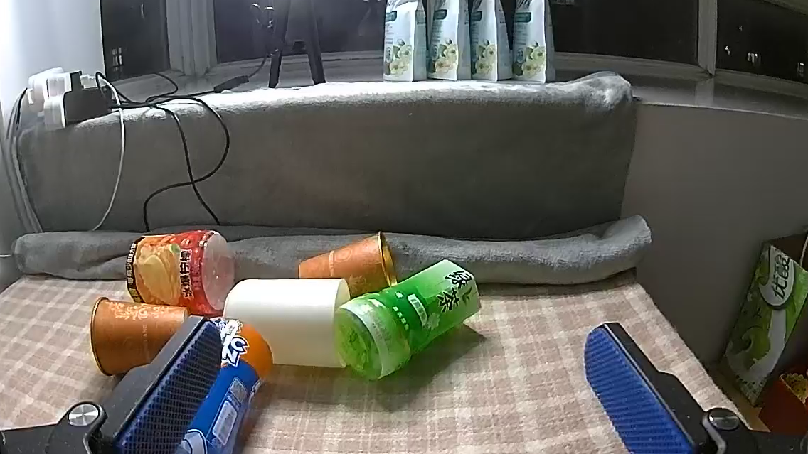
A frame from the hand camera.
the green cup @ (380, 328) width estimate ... 5.4 centimetres
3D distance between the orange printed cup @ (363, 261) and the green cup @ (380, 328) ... 9.0 centimetres
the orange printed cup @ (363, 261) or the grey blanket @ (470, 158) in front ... The orange printed cup
